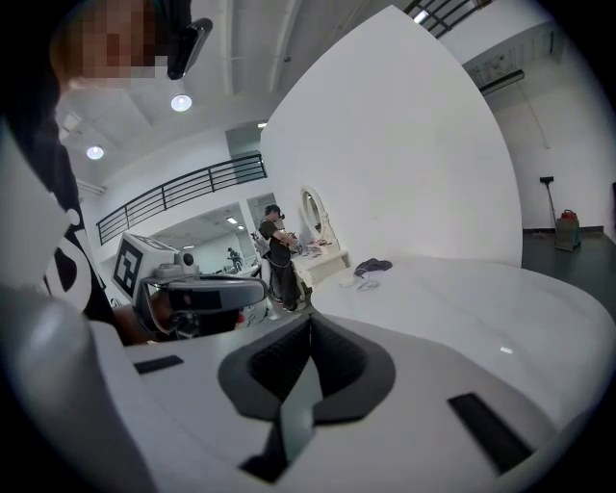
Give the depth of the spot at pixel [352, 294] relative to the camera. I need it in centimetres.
It's about 64.6 cm away.

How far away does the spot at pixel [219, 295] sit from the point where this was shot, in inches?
Roughly 5.1 in from the viewpoint.

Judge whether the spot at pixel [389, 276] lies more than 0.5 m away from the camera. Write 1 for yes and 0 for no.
1

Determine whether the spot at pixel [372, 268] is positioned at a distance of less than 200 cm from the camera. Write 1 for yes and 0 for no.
1

